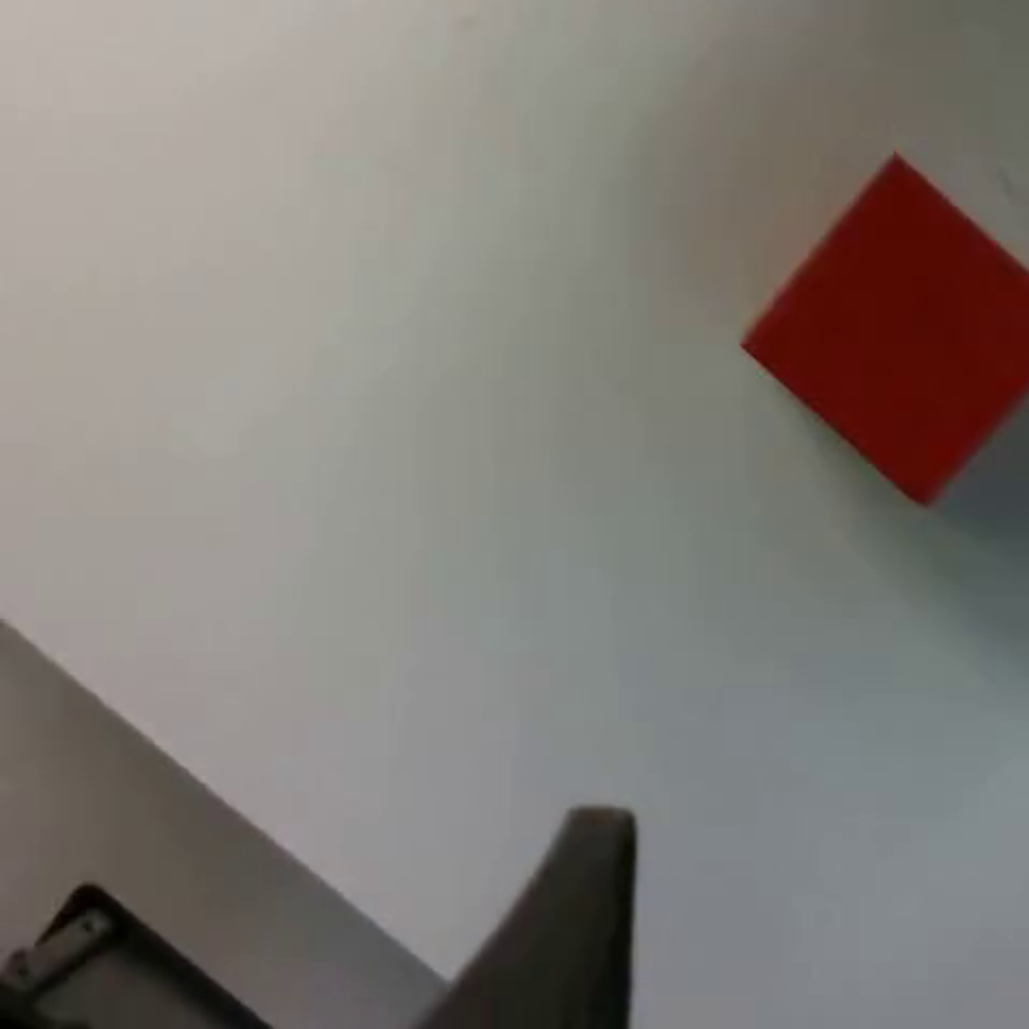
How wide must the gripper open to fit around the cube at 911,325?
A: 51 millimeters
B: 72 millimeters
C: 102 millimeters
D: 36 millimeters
A
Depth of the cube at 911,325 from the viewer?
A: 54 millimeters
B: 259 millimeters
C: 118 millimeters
B
